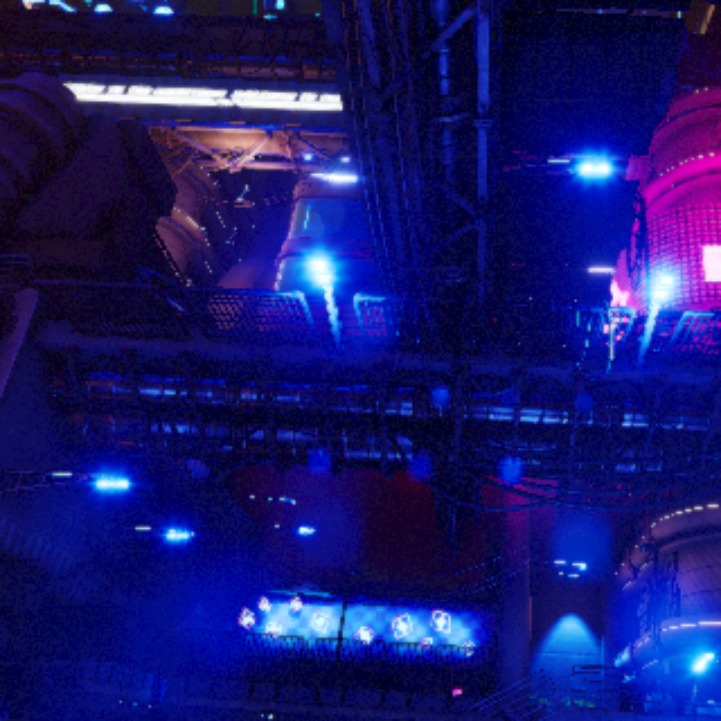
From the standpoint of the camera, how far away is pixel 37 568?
2136 cm

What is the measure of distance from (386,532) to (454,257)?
873 inches

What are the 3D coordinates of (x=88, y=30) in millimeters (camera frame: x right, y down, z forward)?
(-17712, -21987, 54845)

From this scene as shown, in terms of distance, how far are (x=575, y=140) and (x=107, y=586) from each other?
21.5 m

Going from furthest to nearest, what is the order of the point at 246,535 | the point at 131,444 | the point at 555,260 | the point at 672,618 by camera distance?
the point at 246,535 > the point at 672,618 > the point at 555,260 > the point at 131,444

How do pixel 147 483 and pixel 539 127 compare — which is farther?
pixel 147 483

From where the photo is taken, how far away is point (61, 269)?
27264mm

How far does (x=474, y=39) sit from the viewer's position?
43.1 ft

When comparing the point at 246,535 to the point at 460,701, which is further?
the point at 246,535

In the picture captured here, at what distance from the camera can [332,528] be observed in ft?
122

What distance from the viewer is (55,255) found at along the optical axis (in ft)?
89.0

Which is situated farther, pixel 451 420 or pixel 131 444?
pixel 131 444

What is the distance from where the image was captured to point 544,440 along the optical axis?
18.7m

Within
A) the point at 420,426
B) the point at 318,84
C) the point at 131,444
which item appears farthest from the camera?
the point at 318,84

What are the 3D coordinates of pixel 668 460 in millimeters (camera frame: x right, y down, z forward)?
(8241, 2687, 18051)

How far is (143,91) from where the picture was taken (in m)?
52.9

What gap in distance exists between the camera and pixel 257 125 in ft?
169

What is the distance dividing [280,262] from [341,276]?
14.6ft

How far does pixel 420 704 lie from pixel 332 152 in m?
36.7

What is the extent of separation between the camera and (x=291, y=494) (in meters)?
38.5

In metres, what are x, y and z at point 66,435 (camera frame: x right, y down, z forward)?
(-7.87, 2.21, 21.23)

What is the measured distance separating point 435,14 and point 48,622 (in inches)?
873

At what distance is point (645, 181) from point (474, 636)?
28.5 metres
